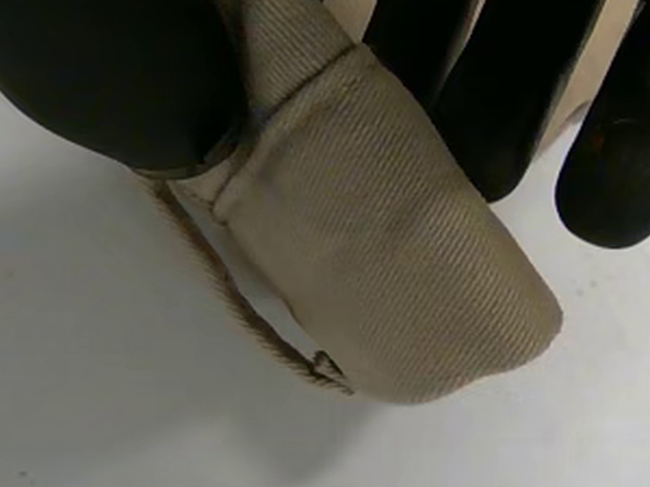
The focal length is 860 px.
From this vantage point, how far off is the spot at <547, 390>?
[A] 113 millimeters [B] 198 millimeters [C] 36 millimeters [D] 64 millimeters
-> [B]
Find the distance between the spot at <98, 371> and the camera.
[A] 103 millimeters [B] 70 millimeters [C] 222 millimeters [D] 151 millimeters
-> [D]
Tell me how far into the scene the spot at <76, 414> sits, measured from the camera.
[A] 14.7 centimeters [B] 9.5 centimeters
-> [A]
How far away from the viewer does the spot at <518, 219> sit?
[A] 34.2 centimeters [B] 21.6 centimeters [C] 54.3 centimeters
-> [B]
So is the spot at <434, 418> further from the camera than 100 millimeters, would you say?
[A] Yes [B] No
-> [A]
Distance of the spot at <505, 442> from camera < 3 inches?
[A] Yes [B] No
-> [B]
